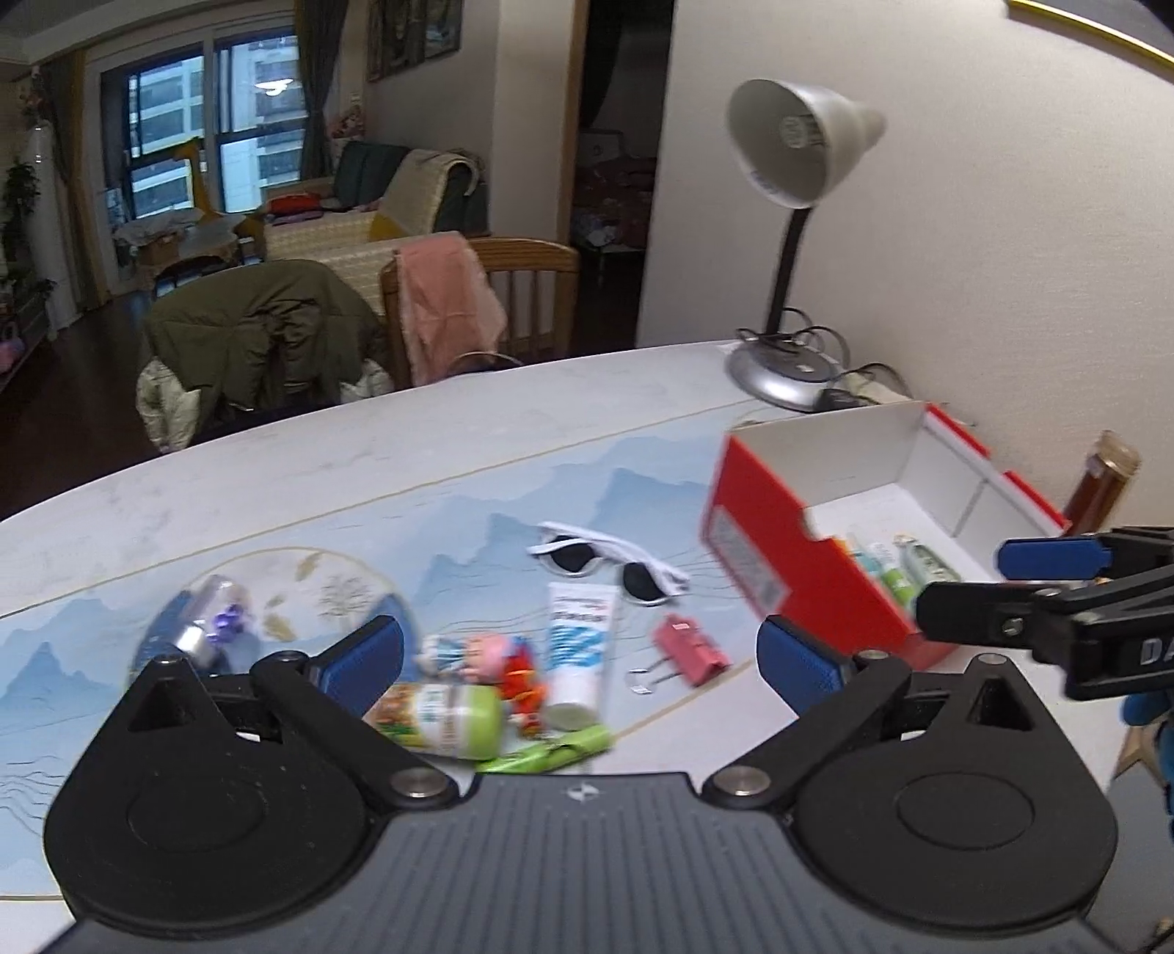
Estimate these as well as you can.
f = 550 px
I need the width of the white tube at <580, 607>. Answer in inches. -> 1.5
